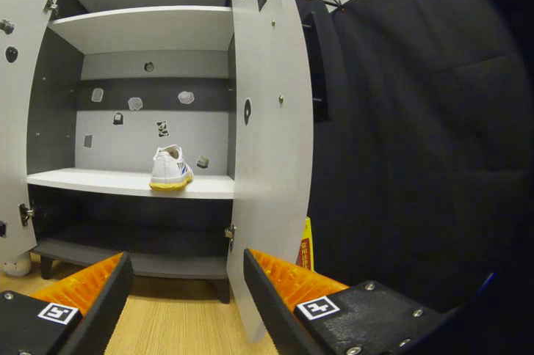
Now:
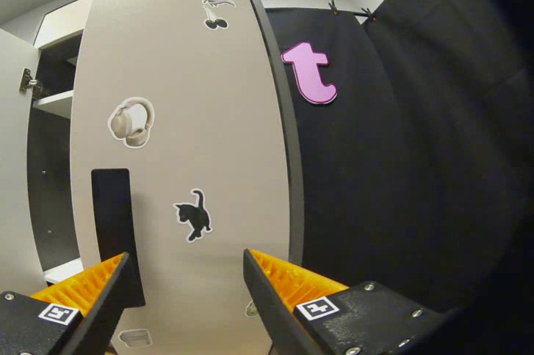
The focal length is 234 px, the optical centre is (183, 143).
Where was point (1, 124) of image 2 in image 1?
[25, 30]
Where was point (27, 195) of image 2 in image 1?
[29, 94]
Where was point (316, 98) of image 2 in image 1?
hidden
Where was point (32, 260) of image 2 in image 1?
[20, 160]
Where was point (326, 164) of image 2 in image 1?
hidden
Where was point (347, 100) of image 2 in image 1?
hidden
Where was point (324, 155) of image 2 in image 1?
hidden
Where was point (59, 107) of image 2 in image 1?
[69, 29]
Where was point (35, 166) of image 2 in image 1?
[40, 72]
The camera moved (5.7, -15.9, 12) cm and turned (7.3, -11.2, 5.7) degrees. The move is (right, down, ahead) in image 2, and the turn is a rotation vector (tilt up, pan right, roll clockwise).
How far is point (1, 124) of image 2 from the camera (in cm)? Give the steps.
Same point in image 1: (25, 30)
Lens distortion: too large to triangulate
Depth ≈ 35.2 cm
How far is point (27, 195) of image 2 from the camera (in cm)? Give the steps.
Same point in image 1: (29, 94)
Lens distortion: too large to triangulate
Depth ≈ 40.3 cm
